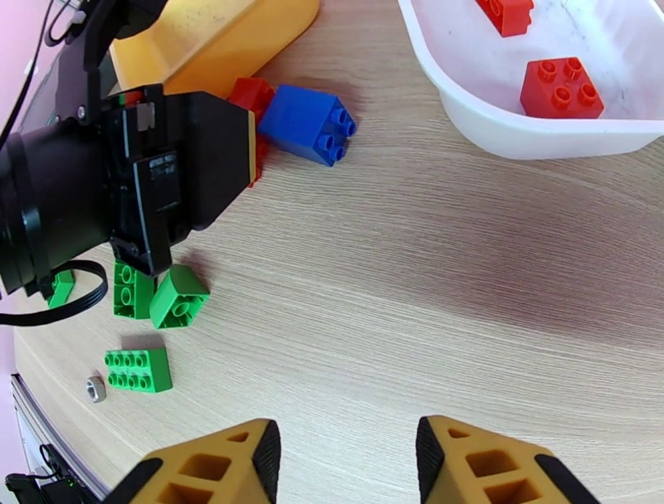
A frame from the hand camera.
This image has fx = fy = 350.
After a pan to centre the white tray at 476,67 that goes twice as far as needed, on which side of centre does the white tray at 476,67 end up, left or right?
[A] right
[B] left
[B] left
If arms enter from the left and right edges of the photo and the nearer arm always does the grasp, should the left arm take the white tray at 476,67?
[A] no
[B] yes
[A] no
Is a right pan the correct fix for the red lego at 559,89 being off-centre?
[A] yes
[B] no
[A] yes
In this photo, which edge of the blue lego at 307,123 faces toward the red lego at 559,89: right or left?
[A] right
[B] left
[A] right
